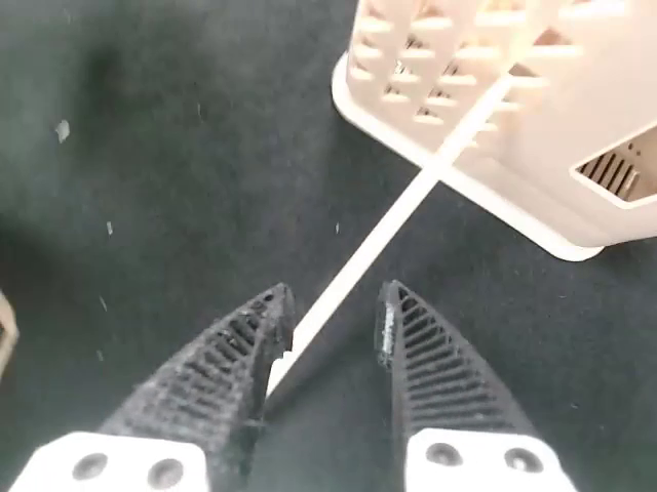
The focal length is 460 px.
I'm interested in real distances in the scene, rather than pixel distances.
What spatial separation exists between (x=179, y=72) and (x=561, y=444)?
0.22 meters

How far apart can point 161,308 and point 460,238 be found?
0.412 feet

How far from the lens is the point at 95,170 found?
7.45 inches

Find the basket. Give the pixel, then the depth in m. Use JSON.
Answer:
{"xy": [493, 133], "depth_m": 0.158}

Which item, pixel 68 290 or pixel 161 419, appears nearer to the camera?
pixel 161 419

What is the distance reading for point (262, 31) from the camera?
20.5 cm

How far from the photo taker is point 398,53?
0.501 ft

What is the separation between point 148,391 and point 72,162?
13.5 centimetres

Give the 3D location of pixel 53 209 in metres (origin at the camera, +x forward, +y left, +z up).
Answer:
(0.185, 0.106, 0.012)

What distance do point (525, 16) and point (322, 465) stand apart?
163mm

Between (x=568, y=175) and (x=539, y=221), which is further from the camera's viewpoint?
(x=539, y=221)

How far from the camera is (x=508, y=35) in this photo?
12.1 centimetres

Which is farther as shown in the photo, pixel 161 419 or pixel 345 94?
pixel 345 94

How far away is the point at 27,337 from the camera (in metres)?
0.18

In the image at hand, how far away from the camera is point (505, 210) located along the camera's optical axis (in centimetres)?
19.6

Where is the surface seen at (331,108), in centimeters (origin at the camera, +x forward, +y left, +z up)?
(20.3, -0.4, 5.7)

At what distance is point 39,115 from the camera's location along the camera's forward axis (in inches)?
7.49

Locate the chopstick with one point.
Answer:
(401, 211)

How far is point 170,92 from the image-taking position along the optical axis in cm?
19.7
